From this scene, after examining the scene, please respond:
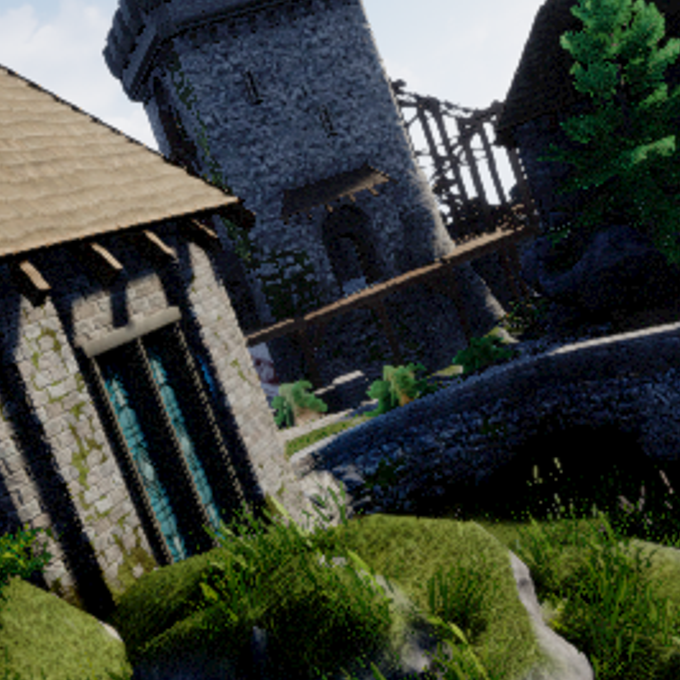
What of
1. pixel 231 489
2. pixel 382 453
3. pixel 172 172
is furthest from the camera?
pixel 382 453

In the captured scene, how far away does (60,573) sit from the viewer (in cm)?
897

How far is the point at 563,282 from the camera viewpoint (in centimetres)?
2285

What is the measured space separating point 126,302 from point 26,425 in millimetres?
2783

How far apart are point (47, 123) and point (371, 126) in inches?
1189

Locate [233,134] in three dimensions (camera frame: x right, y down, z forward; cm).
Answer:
(-514, -962, 3800)

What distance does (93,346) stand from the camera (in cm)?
1025

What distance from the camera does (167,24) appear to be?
119ft

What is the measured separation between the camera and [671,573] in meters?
8.40

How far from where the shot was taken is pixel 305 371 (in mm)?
38543

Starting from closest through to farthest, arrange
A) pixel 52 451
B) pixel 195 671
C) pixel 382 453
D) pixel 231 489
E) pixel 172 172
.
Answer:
pixel 195 671
pixel 52 451
pixel 231 489
pixel 172 172
pixel 382 453

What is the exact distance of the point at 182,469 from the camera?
11.4 meters

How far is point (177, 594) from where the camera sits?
890cm

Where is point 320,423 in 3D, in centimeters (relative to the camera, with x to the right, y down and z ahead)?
(-65, 231, 2281)

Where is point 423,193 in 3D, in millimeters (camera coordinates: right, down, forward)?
(3924, -7374, 41634)

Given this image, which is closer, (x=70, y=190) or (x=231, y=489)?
(x=70, y=190)

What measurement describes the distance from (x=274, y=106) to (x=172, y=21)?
595 centimetres

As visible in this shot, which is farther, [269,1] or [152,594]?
[269,1]

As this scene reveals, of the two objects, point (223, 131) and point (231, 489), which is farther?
point (223, 131)

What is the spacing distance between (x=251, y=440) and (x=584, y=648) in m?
6.79

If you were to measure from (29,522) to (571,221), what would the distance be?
18.5 m

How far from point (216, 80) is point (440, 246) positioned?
1359 cm

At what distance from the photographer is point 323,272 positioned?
39.7 meters
